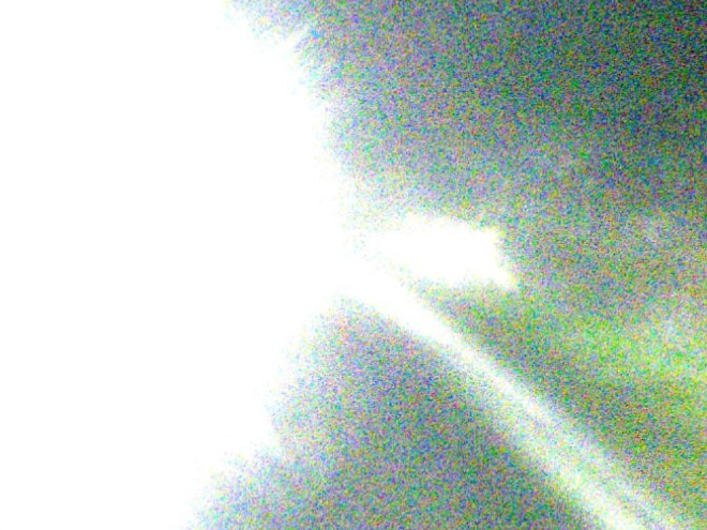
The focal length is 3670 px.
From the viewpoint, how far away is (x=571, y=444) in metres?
21.3

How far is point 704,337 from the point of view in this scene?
1067 inches

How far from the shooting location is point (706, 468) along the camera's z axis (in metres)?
18.1

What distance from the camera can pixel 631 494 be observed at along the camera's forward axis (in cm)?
1795

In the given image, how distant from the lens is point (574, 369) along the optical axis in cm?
2761

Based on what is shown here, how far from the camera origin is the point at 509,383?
27.2 metres

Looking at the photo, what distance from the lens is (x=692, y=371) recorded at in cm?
2540
